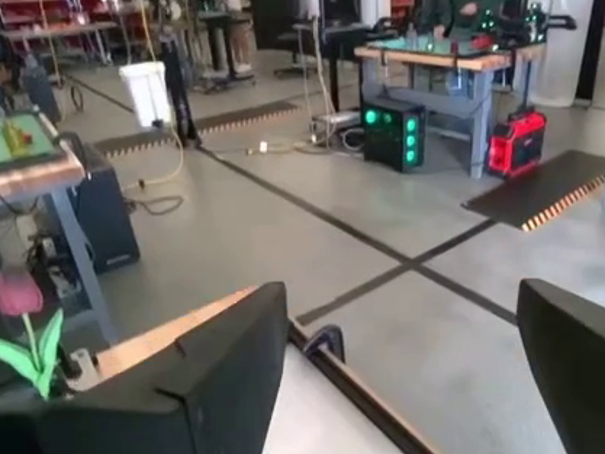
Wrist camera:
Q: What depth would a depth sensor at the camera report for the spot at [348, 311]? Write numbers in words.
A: Seven feet
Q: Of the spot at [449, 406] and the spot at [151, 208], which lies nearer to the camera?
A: The spot at [449, 406]
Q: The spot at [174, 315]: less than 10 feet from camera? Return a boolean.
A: True
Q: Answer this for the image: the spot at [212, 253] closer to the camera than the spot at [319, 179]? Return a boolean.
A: True
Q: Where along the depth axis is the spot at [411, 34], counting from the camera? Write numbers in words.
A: Twelve feet
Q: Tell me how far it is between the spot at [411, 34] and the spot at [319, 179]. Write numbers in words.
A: Four feet
